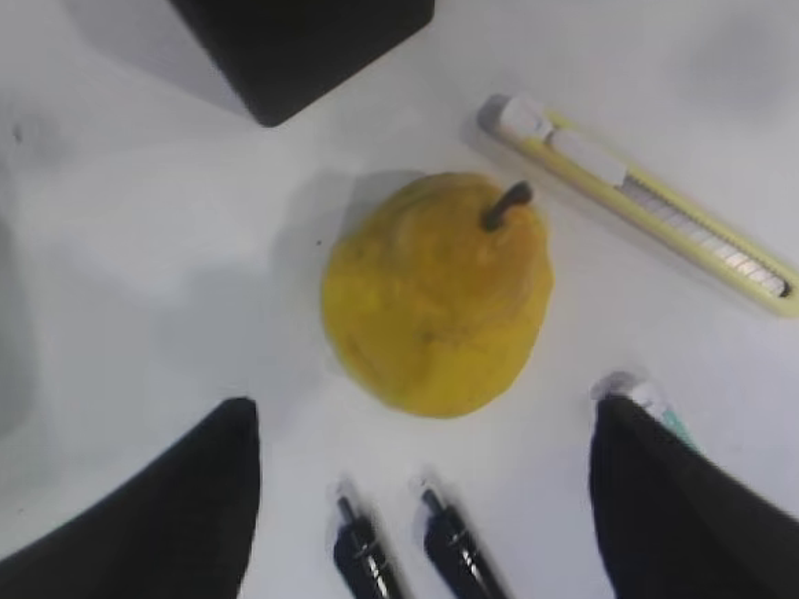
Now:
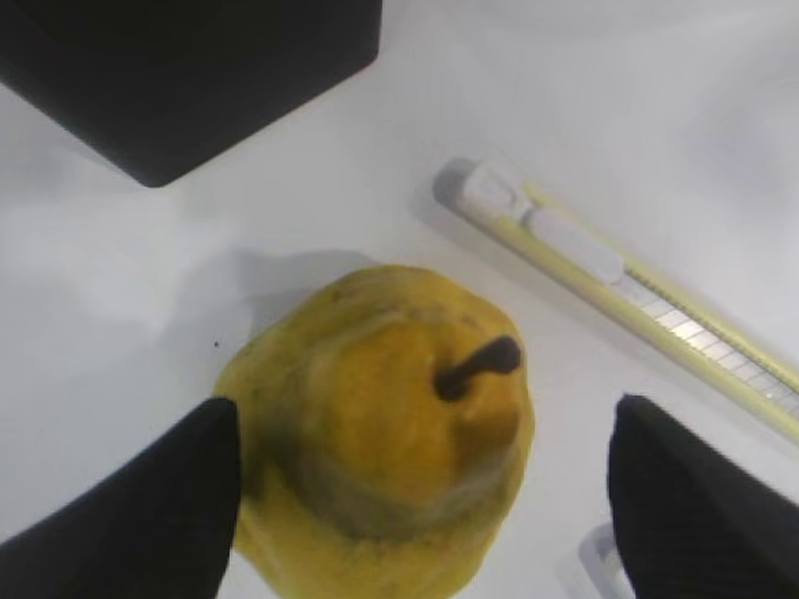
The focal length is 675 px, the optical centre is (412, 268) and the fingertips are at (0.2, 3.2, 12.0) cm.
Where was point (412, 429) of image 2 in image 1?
[467, 249]
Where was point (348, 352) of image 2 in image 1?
[422, 212]
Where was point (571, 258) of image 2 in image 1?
[584, 168]
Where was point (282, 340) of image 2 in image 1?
[373, 219]
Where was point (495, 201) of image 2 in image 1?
[525, 126]
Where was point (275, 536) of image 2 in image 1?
[375, 340]
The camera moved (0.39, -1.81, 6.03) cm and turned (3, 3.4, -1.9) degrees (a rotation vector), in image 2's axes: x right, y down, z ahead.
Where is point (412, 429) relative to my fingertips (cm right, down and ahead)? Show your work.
Same point in image 1: (467, 249)
Lens distortion: small
Corrected for the turn = (467, 249) rotated by (-3, -3.4, 1.9) degrees = (427, 286)
Shift in y = 286 - 429 = -143 px
Pixels from centre = 286 - 268 = 18 px
Depth = (focal length * move down - pixels from centre * move ahead) / shift = (675 * (-1.81) - 18 * 6.03) / (-143) = (-1221.75 - 108.54) / (-143) = -1330.29 / (-143) = 9.3 cm
Right of the camera = (x - centre x) * depth / focal length = (412 - 412) * 9.3 / 675 = 0.0 cm
Down from the camera = (y - centre y) * depth / focal length = (429 - 268) * 9.3 / 675 = 2.2 cm
Offset = (right, down, depth) - fingertips = (0.0, 2.2, 9.3) - (0.2, 3.2, 12.0) = (-0.2, -1.0, -2.7) cm
Between the fingers? no
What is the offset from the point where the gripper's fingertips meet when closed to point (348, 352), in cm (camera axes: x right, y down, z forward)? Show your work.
Same point in image 1: (422, 212)
Lens distortion: small
Corrected for the turn = (422, 212) rotated by (-3, -3.4, 1.9) degrees = (383, 247)
Shift in y = 247 - 352 = -105 px
Pixels from centre = 247 - 268 = -21 px
Depth = (focal length * move down - pixels from centre * move ahead) / shift = (675 * (-1.81) - (-21) * 6.03) / (-105) = (-1221.75 - (-126.63)) / (-105) = -1095.12 / (-105) = 10.4 cm
Right of the camera = (x - centre x) * depth / focal length = (348 - 412) * 10.4 / 675 = -1.0 cm
Down from the camera = (y - centre y) * depth / focal length = (352 - 268) * 10.4 / 675 = 1.3 cm
Offset = (right, down, depth) - fingertips = (-1.0, 1.3, 10.4) - (0.2, 3.2, 12.0) = (-1.2, -1.9, -1.6) cm
Between the fingers? no
